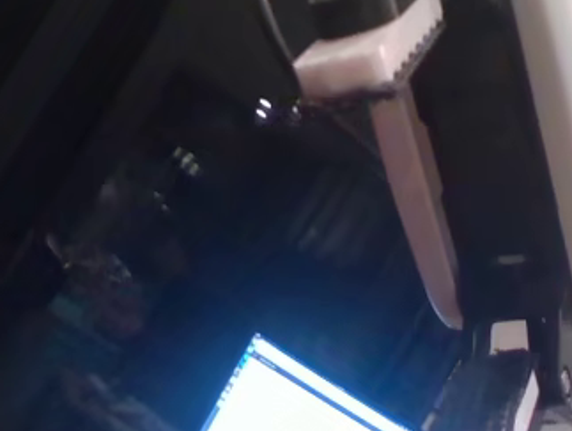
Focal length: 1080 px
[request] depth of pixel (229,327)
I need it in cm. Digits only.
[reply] 324
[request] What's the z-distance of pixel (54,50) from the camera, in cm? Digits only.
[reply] 308
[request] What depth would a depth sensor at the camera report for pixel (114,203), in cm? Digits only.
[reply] 316
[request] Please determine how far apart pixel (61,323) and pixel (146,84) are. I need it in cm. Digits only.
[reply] 74
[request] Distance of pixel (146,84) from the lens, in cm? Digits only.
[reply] 319
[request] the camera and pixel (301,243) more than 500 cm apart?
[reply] No.
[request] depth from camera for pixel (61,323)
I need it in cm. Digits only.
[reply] 308
